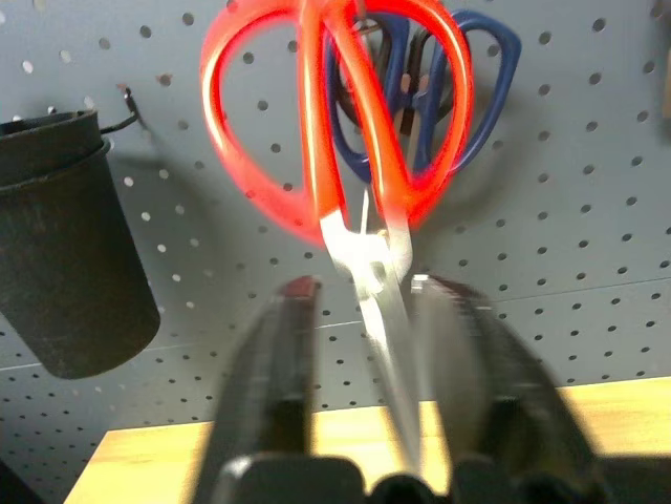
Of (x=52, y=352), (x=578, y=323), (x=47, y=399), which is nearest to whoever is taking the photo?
(x=52, y=352)

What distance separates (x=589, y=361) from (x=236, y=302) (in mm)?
265

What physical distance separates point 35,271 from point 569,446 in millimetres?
207

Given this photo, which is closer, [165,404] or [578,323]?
[578,323]

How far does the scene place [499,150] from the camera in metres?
0.23

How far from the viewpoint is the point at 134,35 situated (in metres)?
0.21

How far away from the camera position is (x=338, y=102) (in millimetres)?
196

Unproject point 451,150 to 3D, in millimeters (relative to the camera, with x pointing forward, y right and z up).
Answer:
(153, 43, 39)

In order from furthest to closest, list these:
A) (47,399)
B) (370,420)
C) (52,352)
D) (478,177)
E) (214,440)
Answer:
(47,399) → (370,420) → (478,177) → (52,352) → (214,440)

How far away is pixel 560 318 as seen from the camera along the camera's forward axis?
0.28 metres

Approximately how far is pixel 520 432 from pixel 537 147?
0.20 meters

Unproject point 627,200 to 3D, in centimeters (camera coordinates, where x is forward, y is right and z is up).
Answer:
(23.7, 17.0, 3.3)

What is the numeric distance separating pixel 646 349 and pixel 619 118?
178 mm

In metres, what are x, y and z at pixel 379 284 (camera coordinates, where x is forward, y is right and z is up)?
(0.118, 0.013, -0.008)

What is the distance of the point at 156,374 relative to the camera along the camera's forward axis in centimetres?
36.0

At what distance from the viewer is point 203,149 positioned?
24.3 centimetres

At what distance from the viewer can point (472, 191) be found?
24.1cm

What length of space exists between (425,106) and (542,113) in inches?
2.98

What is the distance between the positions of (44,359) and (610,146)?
0.32m

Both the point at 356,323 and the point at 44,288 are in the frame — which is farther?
the point at 356,323

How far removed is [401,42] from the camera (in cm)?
17.5

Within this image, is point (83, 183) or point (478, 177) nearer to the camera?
point (83, 183)

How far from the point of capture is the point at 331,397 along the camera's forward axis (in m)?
0.35
